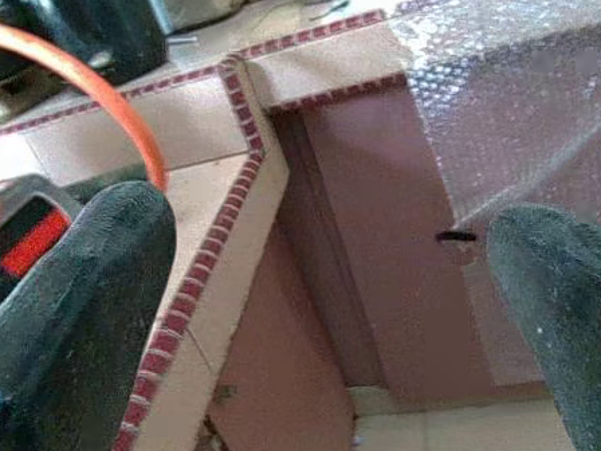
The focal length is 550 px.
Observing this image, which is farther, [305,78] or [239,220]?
[305,78]

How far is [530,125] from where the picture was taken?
60.5 cm

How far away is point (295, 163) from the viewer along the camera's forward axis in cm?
75.6

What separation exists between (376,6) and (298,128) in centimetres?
19.3

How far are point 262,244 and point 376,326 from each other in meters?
0.396

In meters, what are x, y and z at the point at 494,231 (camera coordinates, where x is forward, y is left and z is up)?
(0.102, -0.037, -0.001)

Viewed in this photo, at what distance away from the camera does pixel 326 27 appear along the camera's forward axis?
611 mm

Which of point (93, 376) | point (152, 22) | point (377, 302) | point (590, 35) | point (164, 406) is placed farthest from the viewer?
point (377, 302)

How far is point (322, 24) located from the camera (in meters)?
0.616

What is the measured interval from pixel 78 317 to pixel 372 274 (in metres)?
0.801

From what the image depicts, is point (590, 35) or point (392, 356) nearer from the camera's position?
point (590, 35)

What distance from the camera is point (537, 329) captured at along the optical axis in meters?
0.090

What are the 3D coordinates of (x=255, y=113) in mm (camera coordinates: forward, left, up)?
(649, 54, 136)

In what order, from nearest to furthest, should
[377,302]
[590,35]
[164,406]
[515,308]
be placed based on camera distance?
[515,308]
[164,406]
[590,35]
[377,302]

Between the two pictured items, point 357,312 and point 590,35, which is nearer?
point 590,35

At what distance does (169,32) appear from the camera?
0.953m

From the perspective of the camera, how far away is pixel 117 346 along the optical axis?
78mm

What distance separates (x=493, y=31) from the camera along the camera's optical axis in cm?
56.0

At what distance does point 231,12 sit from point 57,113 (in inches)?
14.83

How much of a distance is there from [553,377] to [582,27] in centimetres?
56.8

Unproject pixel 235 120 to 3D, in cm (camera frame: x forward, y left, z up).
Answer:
(63.1, 7.7, 12.4)

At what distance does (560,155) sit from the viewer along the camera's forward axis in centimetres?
62.3

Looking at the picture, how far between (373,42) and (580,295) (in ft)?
1.859
